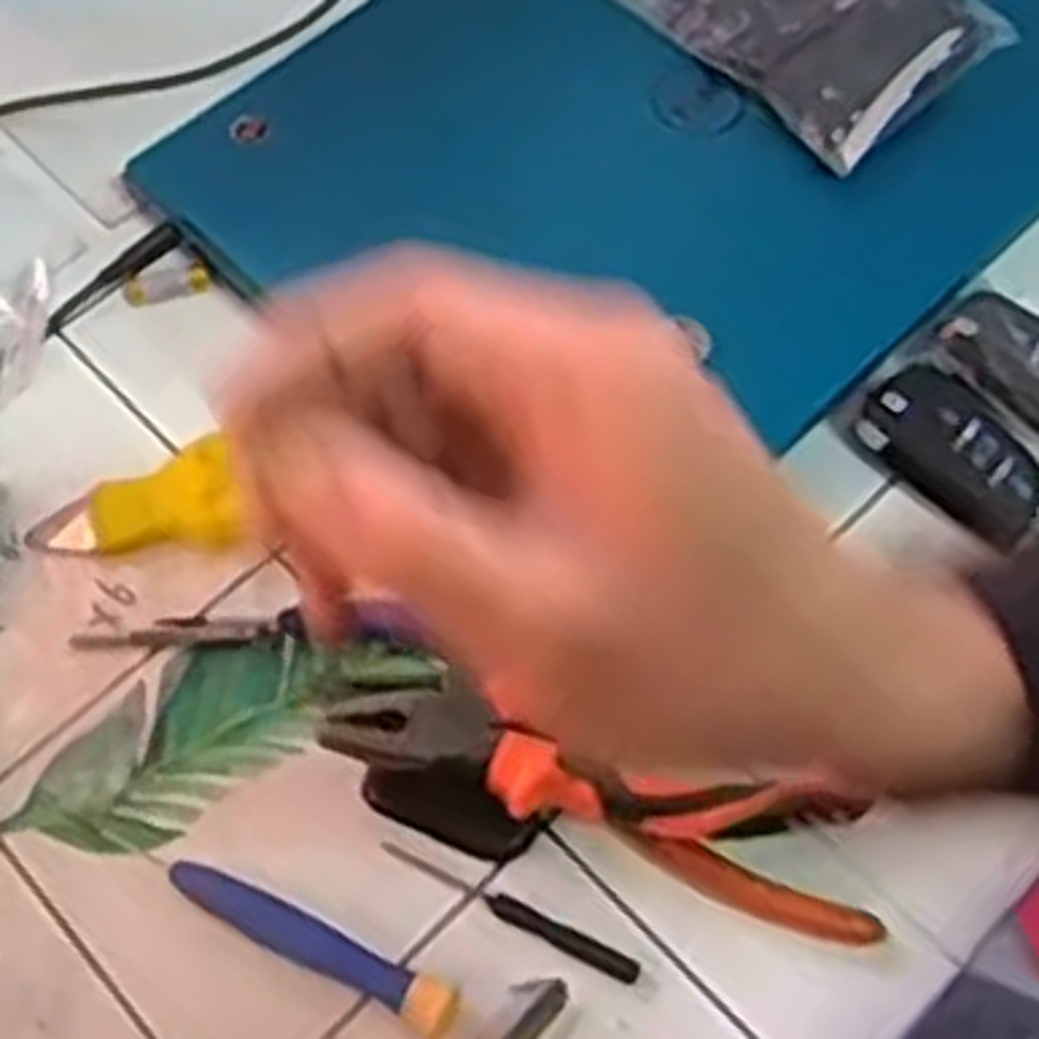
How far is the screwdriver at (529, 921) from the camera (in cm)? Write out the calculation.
Opposite edges: (384, 845), (641, 977)
True size parallel to the image plane ≈ 8.1 cm
Apparent size = sqrt((641 - 384)^2 + (977 - 845)^2) = 289 px
Focal length ≈ 1590 px
Depth = focal length * true size / apparent size = 1590 * 8.1 / 289 = 44.6 cm
